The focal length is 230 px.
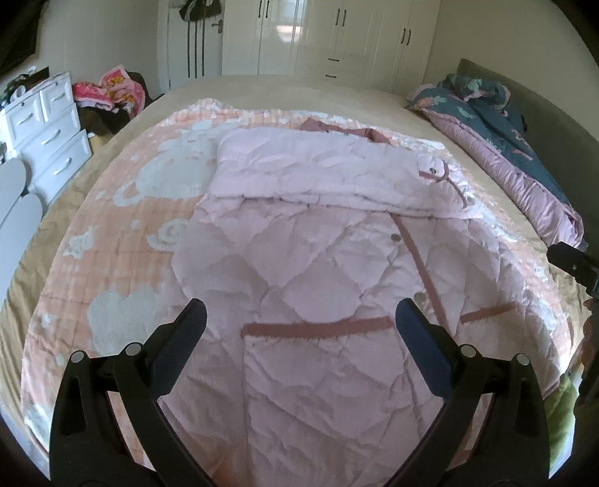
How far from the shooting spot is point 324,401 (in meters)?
0.145

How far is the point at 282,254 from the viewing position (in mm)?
245

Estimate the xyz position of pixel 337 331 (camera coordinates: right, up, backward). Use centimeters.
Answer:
(3.4, -8.1, -18.9)

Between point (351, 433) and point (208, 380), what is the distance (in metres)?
0.119

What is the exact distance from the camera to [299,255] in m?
0.247

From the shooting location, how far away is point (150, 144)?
0.426m

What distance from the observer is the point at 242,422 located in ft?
0.418

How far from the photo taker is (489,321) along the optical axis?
20.4 cm

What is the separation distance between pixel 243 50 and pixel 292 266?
2464 mm

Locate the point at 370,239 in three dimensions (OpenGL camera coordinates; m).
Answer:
(0.090, -0.002, -0.282)

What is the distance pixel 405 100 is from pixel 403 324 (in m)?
1.746

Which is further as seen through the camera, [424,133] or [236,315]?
[424,133]

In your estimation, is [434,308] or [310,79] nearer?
[434,308]

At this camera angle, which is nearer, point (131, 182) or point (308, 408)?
point (308, 408)

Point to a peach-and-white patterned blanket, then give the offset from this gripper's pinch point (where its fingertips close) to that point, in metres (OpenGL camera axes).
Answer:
(124,240), offset (-0.240, 0.032, -0.119)

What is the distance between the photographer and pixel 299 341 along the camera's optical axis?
0.179 metres

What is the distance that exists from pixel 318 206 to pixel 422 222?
0.169m

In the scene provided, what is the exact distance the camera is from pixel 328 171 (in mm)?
302
